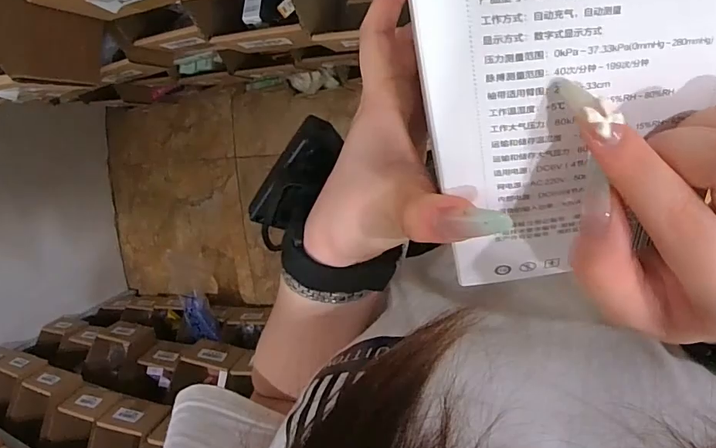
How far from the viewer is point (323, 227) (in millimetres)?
220

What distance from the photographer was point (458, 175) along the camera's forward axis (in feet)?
0.497

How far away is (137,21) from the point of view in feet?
1.902

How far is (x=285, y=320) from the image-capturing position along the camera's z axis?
28.9cm

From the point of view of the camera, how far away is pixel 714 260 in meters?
0.104

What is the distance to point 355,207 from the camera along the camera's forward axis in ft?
0.662

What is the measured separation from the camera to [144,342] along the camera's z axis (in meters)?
1.136
